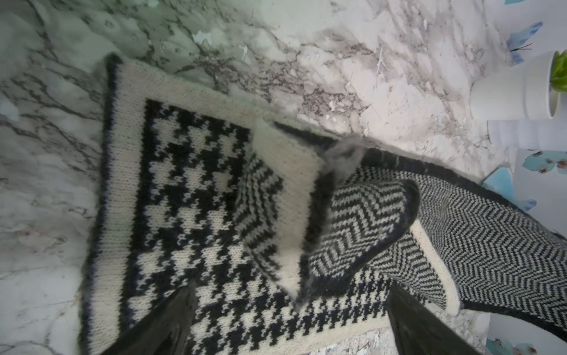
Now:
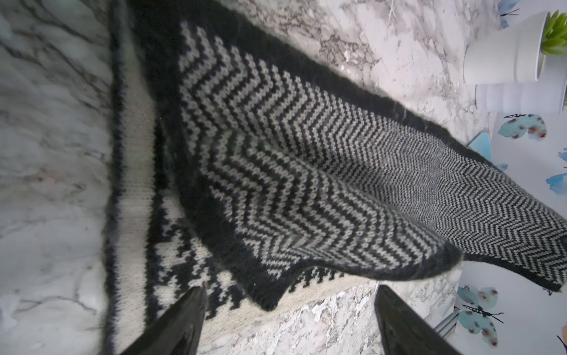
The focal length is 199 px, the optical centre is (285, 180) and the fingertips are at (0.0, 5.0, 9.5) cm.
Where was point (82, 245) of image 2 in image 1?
[57, 292]
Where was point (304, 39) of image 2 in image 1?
[286, 95]
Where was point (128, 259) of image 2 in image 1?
[103, 312]
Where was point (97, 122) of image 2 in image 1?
[82, 182]
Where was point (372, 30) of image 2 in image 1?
[360, 80]
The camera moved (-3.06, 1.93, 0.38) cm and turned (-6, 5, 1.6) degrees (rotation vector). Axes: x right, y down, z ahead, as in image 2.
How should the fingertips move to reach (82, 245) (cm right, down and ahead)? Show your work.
In image 1: (57, 292)
Lens distortion: small
With the camera's turn undone = (57, 292) rotated by (6, -5, -1.6) degrees = (31, 283)
Shift in x = 31 - 82 = -51 px
Pixels from centre = 31 - 285 = -254 px
Depth = (focal length * move right - pixels from centre * move ahead) / shift = (199 * (-3.06) - (-254) * 0.38) / (-51) = (-608.94 - (-96.52)) / (-51) = -512.42 / (-51) = 10.0 cm
Right of the camera ≈ -10.3 cm
Down from the camera ≈ 3.0 cm
From the fingertips = (right, down, depth) - fingertips = (-10.3, 3.0, 10.0) - (0.0, 5.0, 9.5) = (-10.3, -2.0, 0.5) cm
Between the fingers? no
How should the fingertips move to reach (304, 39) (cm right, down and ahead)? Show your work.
In image 1: (286, 95)
Lens distortion: small
With the camera's turn undone = (286, 95) rotated by (6, -5, -1.6) degrees = (265, 69)
Shift in x = 265 - 304 = -39 px
Pixels from centre = 265 - 285 = -20 px
Depth = (focal length * move right - pixels from centre * move ahead) / shift = (199 * (-3.06) - (-20) * 0.38) / (-39) = (-608.94 - (-7.6)) / (-39) = -601.34 / (-39) = 15.4 cm
Right of the camera ≈ 1.5 cm
Down from the camera ≈ -10.3 cm
From the fingertips = (right, down, depth) - fingertips = (1.5, -10.3, 15.4) - (0.0, 5.0, 9.5) = (1.5, -15.3, 5.9) cm
Between the fingers? no
